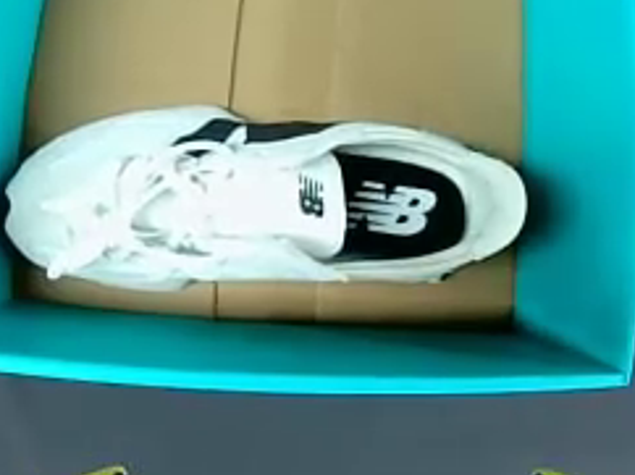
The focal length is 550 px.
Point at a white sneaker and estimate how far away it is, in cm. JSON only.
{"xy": [161, 198], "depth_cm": 26.5}
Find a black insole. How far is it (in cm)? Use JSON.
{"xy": [405, 208], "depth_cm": 31.8}
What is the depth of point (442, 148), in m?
0.277
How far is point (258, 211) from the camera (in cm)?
26.5
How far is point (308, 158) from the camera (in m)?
0.268
